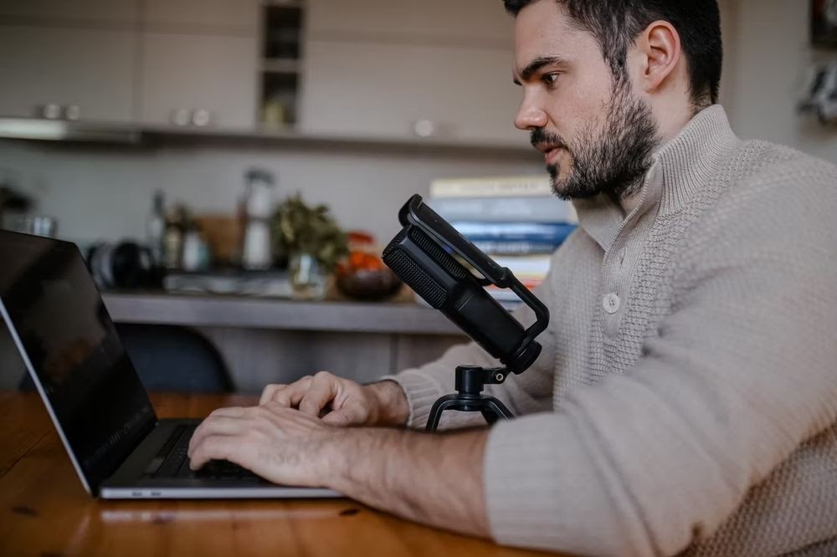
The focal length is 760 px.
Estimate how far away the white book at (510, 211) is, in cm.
172.9
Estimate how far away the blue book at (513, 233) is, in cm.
172.2
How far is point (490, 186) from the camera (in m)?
1.741
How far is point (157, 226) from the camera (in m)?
3.357
